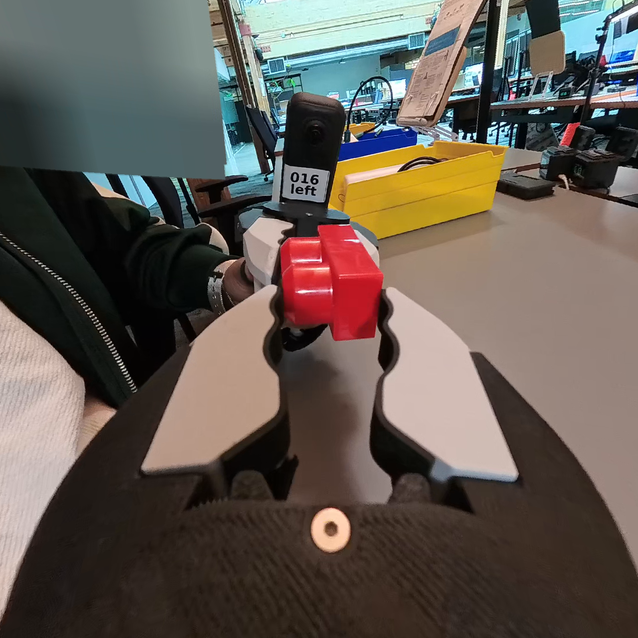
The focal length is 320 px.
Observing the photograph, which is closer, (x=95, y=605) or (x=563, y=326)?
(x=95, y=605)

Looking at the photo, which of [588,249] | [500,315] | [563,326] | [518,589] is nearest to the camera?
[518,589]

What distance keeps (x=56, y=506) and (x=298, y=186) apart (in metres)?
0.263

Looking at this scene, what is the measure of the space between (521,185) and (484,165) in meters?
0.135

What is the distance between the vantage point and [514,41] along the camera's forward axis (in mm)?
2955

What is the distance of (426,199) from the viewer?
509mm

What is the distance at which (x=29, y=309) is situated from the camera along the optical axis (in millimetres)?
217

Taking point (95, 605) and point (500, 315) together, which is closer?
point (95, 605)

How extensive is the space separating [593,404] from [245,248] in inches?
10.18

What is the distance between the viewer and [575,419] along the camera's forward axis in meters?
0.213

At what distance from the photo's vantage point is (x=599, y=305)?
30.1cm

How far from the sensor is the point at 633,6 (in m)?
1.412

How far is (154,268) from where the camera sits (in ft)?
1.157

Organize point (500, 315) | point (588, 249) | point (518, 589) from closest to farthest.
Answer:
point (518, 589), point (500, 315), point (588, 249)

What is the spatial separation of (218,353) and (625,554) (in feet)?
0.304

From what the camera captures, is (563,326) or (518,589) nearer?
(518,589)

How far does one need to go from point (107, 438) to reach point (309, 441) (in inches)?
7.28

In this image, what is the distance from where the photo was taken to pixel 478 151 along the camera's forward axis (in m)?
0.555

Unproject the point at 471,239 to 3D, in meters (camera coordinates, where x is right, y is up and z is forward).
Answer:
(0.232, 0.121, 0.473)

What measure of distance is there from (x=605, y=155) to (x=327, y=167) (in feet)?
1.959

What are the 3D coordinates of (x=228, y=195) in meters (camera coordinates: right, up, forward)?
(-0.490, 0.681, 1.760)

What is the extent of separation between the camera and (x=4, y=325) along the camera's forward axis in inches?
7.82

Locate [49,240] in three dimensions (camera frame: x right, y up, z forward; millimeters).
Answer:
(-201, 60, 249)
